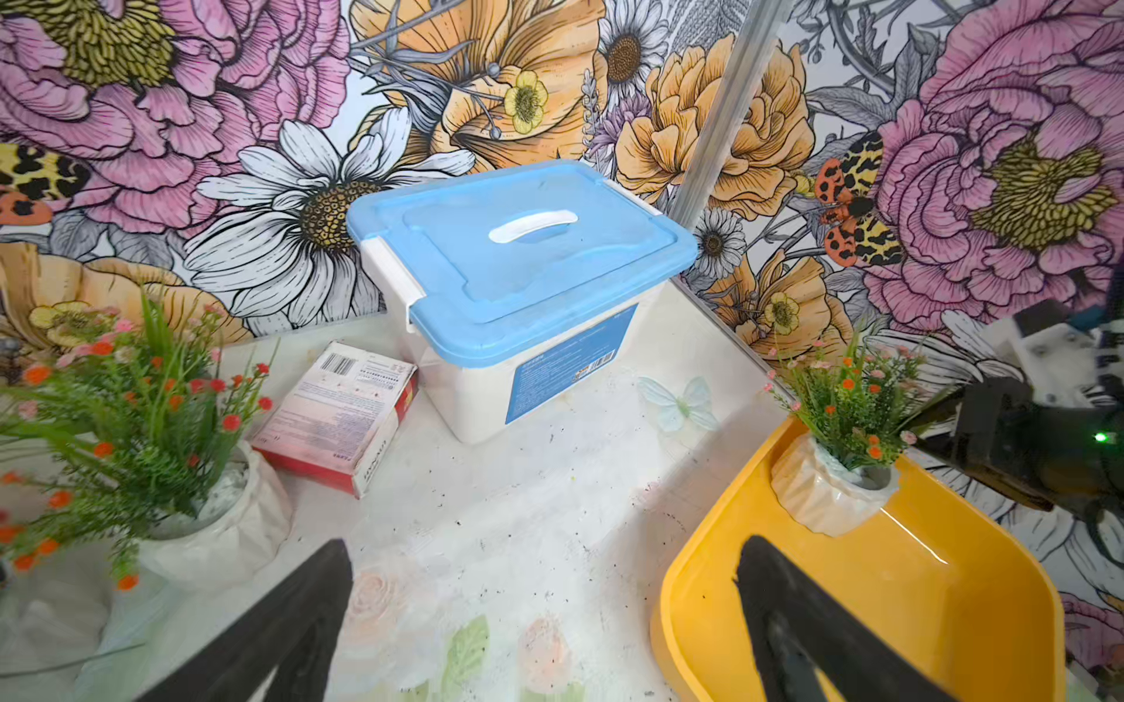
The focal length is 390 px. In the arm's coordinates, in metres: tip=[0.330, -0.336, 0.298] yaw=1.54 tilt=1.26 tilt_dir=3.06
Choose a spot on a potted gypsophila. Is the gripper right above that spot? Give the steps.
Potted gypsophila: at (856, 405)
Going straight down, the gripper lands at: (491, 699)
Offset right in the picture ≈ 0.329 m
Offset up in the picture ≈ 0.197 m
Picture right, in the arm's axes = (cos(yaw), sin(yaw)) = (cos(1.54), sin(1.54)) = (0.031, 1.000)
Picture up, in the arm's axes = (-sin(yaw), cos(yaw)) = (-1.000, 0.031)
Move = offset right × picture right + offset up × picture up = 0.329 × (0.031, 1.000) + 0.197 × (-1.000, 0.031) = (-0.187, 0.335) m
Goal = tip + move = (0.330, -0.336) + (-0.187, 0.335) = (0.143, -0.001) m
Distance to move = √((-0.187)² + 0.335²) = 0.384 m
Lined up (within 0.02 m)? 0.384 ≥ 0.02, so no
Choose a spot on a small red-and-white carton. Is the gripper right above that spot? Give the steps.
Small red-and-white carton: at (325, 437)
Going straight down, the gripper lands at: (491, 699)
Offset right in the picture ≈ -0.174 m
Offset up in the picture ≈ 0.173 m
Picture right, in the arm's axes = (cos(yaw), sin(yaw)) = (cos(1.54), sin(1.54)) = (0.031, 1.000)
Picture up, in the arm's axes = (-sin(yaw), cos(yaw)) = (-1.000, 0.031)
Move = offset right × picture right + offset up × picture up = -0.174 × (0.031, 1.000) + 0.173 × (-1.000, 0.031) = (-0.178, -0.169) m
Goal = tip + move = (0.330, -0.336) + (-0.178, -0.169) = (0.152, -0.505) m
Distance to move = √((-0.178)² + (-0.169)²) = 0.245 m
Lined up (within 0.02 m)? 0.245 ≥ 0.02, so no
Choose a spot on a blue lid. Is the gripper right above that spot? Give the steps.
Blue lid: at (528, 247)
Going straight down, the gripper lands at: (491, 699)
Offset right in the picture ≈ -0.003 m
Offset up in the picture ≈ 0.310 m
Picture right, in the arm's axes = (cos(yaw), sin(yaw)) = (cos(1.54), sin(1.54)) = (0.031, 1.000)
Picture up, in the arm's axes = (-sin(yaw), cos(yaw)) = (-1.000, 0.031)
Move = offset right × picture right + offset up × picture up = -0.003 × (0.031, 1.000) + 0.310 × (-1.000, 0.031) = (-0.310, 0.007) m
Goal = tip + move = (0.330, -0.336) + (-0.310, 0.007) = (0.020, -0.329) m
Distance to move = √((-0.310)² + 0.007²) = 0.310 m
Lined up (within 0.02 m)? 0.310 ≥ 0.02, so no
